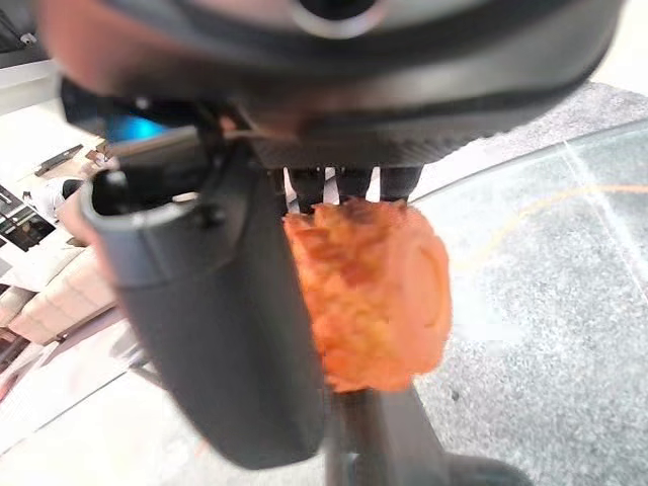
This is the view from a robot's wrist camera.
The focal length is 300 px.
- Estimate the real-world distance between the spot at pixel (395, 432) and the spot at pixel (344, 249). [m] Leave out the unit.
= 0.071
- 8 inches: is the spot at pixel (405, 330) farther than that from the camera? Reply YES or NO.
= NO
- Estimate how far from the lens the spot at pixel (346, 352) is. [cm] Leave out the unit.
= 9.4
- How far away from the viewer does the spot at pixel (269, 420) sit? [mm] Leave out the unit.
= 66
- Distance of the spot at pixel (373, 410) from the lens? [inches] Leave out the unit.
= 4.2
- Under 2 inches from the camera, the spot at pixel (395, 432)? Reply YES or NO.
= NO
